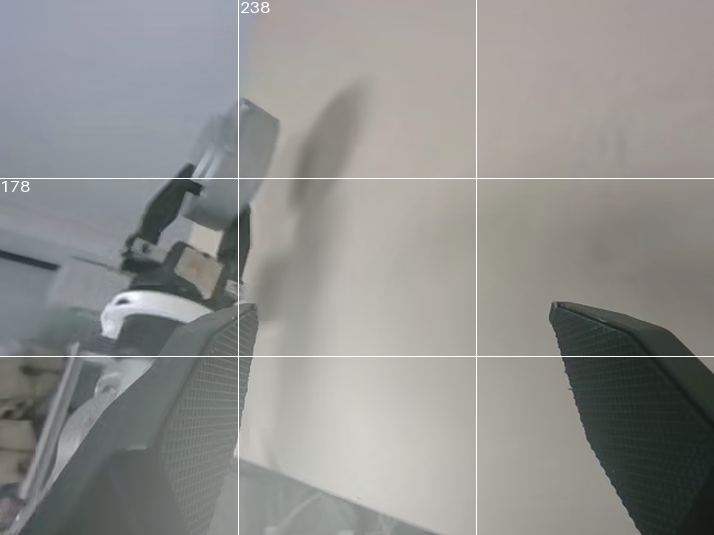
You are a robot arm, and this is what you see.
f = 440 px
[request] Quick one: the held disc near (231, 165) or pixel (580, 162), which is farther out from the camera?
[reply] held disc near (231, 165)
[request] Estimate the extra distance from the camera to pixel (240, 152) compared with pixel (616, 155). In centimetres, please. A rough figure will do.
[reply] 11
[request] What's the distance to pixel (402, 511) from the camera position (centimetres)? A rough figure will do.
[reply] 17
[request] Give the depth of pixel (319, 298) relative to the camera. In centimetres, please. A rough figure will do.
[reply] 28
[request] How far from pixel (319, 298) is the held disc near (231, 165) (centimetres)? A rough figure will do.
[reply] 10
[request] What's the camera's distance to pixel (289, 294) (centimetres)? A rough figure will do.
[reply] 32
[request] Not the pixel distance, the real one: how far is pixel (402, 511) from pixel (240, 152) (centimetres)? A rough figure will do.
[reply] 20
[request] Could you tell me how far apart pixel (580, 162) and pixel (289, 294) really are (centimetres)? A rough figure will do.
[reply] 21
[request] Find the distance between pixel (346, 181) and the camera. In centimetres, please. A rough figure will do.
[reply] 29
